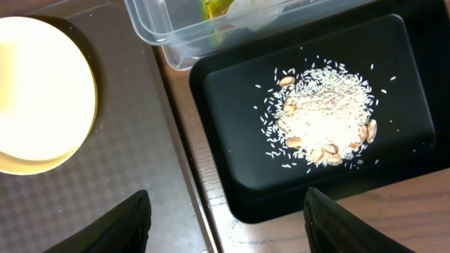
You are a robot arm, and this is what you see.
[request] How far ahead of the fingertips, along the approach axis, is the black tray at (232, 91) (centimetres)? Digits only.
[reply] 19.8
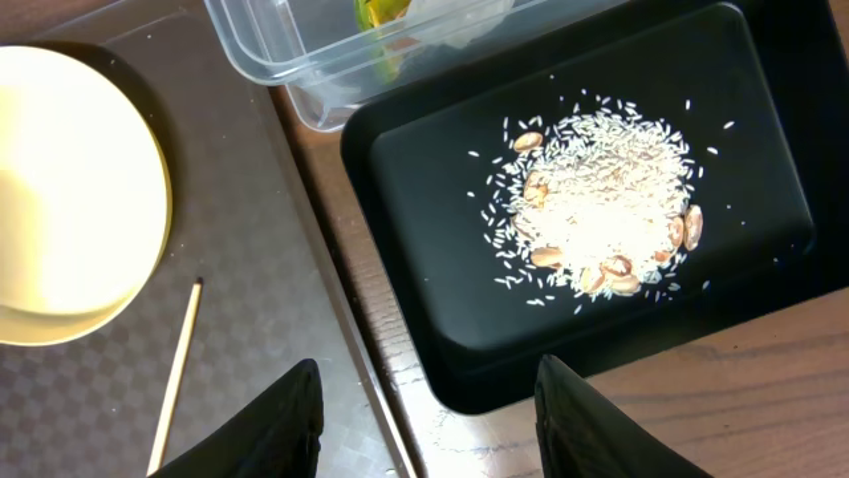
[request] How far ahead of the fingertips, along the approach axis, is the black tray at (438, 345) (centimetres)? Digits only.
[reply] 15.7
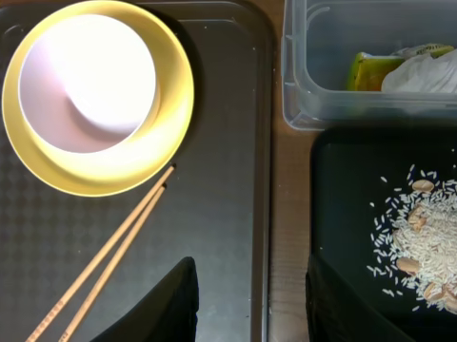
[request] How far ahead of the fingertips, along the approach axis, is the black tray at (344, 191) (centimetres)? Digits only.
[reply] 18.2
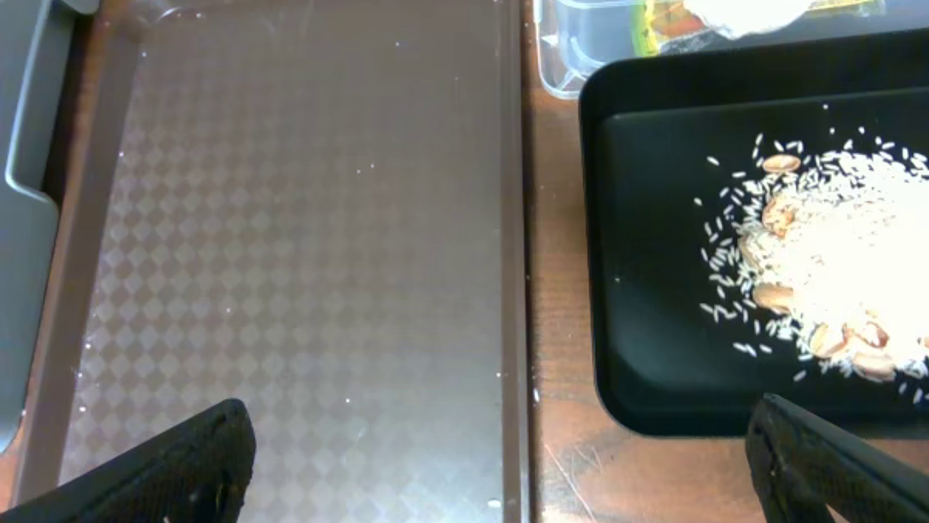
[request] How far ahead of the fingertips, along the approach axis, is the rice (centimetres)? Digits only.
[reply] 15.6
